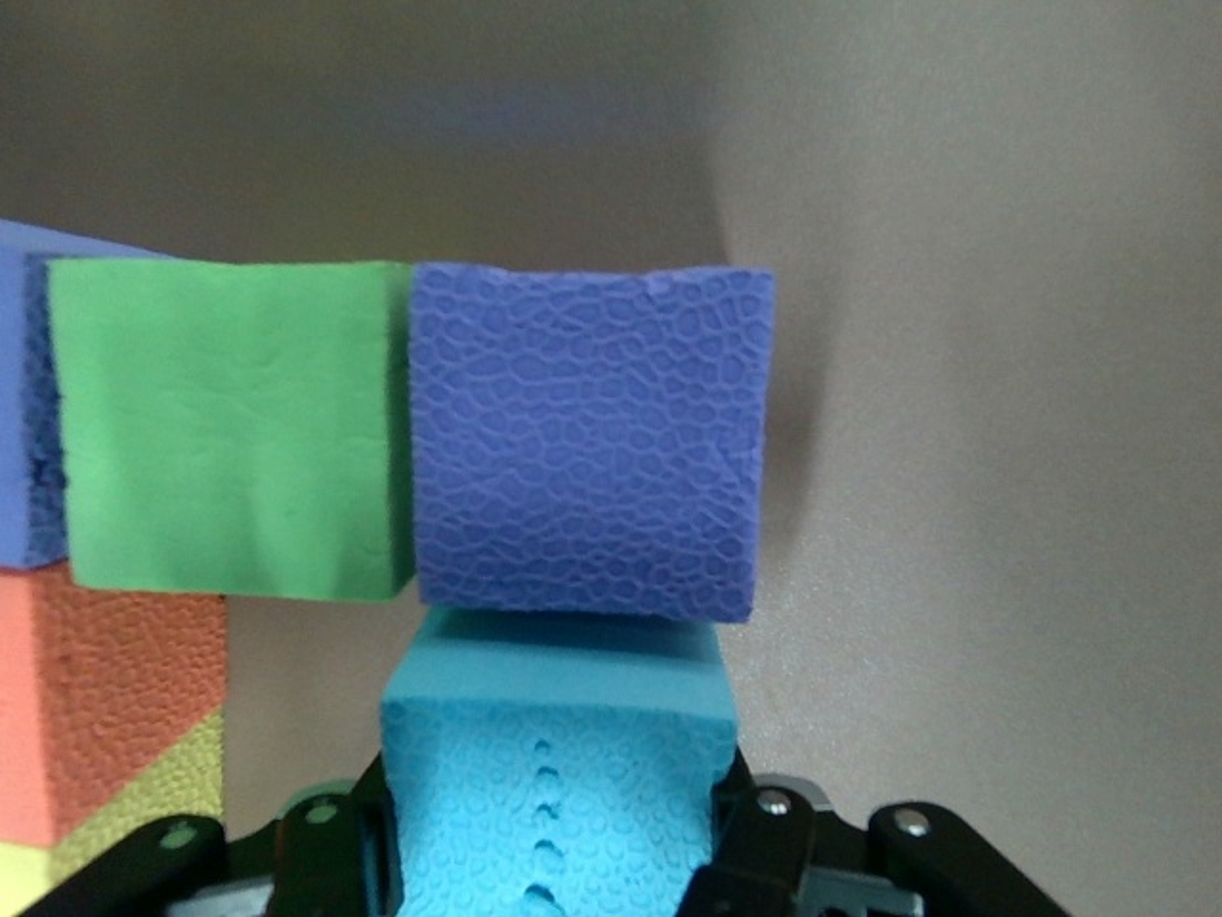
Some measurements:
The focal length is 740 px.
**Would you be wrong to say the green block seen at <230, 430> is in neither the centre nor the right of the picture?**
no

**After a horizontal mirror of the image, is the orange block seen at <98, 698> found to the right or left of the purple block seen at <590, 438>?**
right

**If the robot turned its wrist camera as little as possible so that the green block seen at <230, 430> just slipped out of view, would it turn left or right?**
right

**Measuring x from the photo's centre, increasing to the right, is the orange block seen at <98, 698>'s horizontal error positive or negative?**
negative

